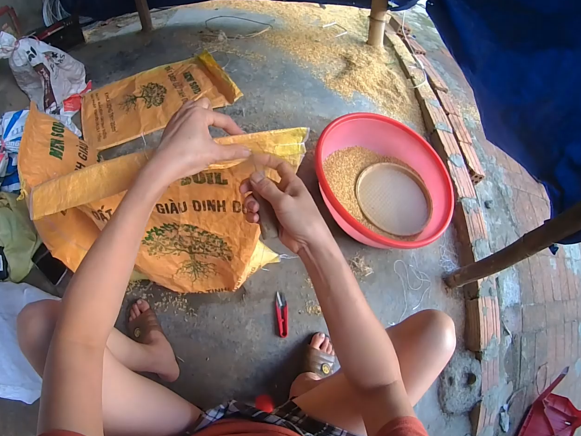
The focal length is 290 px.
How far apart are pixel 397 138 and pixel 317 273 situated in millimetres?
799

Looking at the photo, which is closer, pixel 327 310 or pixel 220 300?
pixel 327 310

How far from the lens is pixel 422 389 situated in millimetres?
336

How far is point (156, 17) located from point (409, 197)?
1.815 metres

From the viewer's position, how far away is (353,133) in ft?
3.092

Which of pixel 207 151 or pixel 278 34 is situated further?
pixel 278 34

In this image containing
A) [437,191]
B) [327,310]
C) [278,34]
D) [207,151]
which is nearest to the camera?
[207,151]

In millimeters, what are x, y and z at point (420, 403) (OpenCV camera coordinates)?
(411, 525, 650)

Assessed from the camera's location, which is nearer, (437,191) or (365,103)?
(437,191)

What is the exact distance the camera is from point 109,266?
246mm

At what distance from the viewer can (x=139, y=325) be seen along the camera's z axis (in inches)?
23.19

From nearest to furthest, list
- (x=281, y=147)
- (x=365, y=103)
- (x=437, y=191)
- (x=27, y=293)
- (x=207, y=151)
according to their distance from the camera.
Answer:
(x=207, y=151) → (x=281, y=147) → (x=27, y=293) → (x=437, y=191) → (x=365, y=103)

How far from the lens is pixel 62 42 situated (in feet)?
3.677

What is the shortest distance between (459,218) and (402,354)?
77.1cm

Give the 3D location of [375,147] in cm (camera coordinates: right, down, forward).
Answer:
(31.3, -25.6, 99.0)

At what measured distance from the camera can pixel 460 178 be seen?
3.132 ft

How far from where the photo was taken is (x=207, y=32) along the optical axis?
1.242m

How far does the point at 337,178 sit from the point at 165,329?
67.1cm

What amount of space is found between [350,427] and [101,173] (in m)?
0.516

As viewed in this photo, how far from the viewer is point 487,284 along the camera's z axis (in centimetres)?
77.5

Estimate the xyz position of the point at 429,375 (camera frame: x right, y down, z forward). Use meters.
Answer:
(0.215, 0.222, 0.338)

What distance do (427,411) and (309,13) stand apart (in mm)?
2134

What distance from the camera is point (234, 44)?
3.998ft
